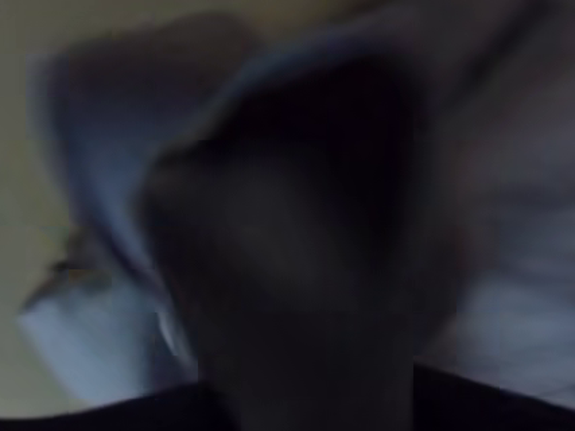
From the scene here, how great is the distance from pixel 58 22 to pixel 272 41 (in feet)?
0.487

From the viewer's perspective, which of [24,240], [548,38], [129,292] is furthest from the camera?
[24,240]

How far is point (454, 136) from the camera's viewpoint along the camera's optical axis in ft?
0.531

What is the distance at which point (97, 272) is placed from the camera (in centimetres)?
23.5

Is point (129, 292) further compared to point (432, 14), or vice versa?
point (129, 292)

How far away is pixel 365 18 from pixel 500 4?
0.052m

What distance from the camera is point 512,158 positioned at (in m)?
0.157

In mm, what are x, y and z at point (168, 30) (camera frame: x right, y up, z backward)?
(-59, 91, -210)

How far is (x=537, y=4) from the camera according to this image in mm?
143

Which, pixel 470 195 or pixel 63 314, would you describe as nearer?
pixel 470 195

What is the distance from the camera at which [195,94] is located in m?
0.197

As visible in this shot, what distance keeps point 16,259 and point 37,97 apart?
0.109m

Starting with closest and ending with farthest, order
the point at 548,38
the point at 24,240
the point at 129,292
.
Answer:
the point at 548,38 < the point at 129,292 < the point at 24,240

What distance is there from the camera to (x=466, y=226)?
0.164m

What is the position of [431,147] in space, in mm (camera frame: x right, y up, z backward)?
(52, 26, -164)

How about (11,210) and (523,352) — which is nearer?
(523,352)

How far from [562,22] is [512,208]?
7.6cm

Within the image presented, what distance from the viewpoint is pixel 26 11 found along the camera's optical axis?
25.2cm

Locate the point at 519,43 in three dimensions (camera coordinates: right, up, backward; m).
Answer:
(0.082, 0.065, -0.147)

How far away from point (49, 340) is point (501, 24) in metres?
0.297

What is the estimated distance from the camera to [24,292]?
0.281 m

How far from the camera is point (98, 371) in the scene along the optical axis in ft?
0.812

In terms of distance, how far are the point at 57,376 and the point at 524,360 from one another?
277 mm
